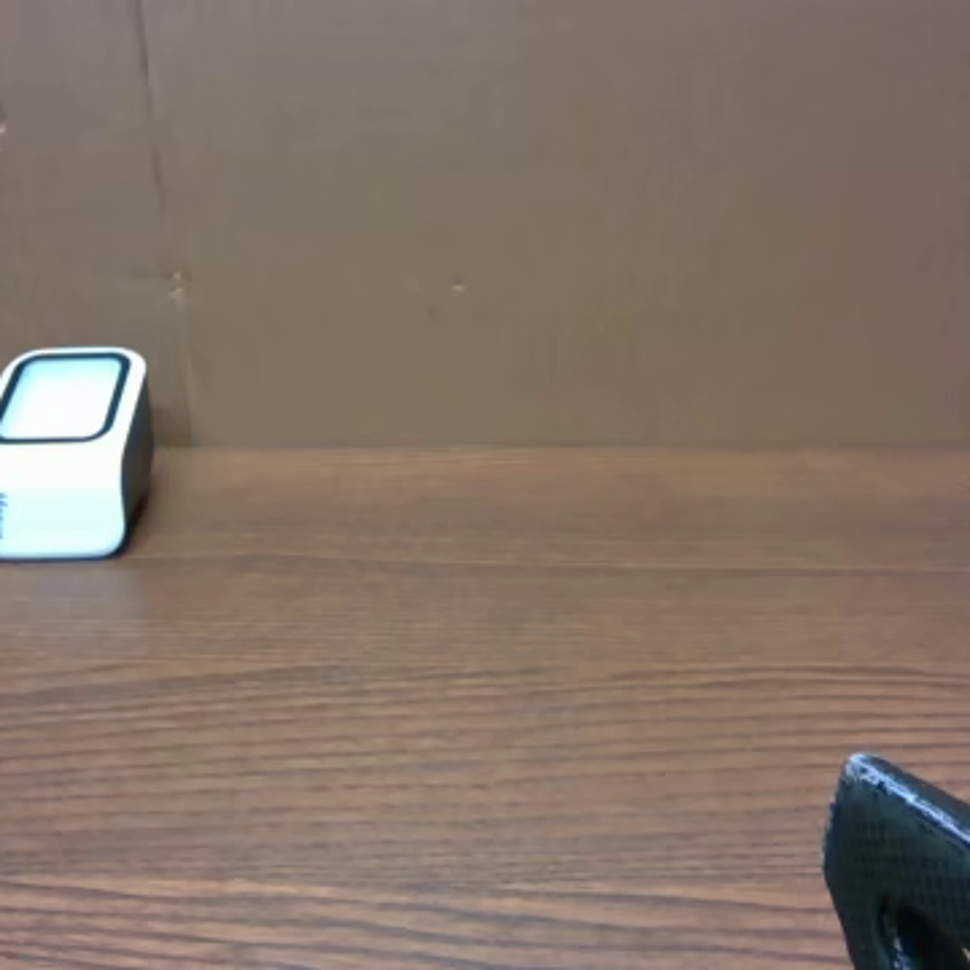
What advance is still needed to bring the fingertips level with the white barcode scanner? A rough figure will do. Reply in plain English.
Counting only the direction the gripper points, the white barcode scanner is ahead of the jaw tips by 15 inches.

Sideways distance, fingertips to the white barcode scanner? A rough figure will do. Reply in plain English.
The off-center distance of the white barcode scanner from the gripper centerline is 8 inches to the left.

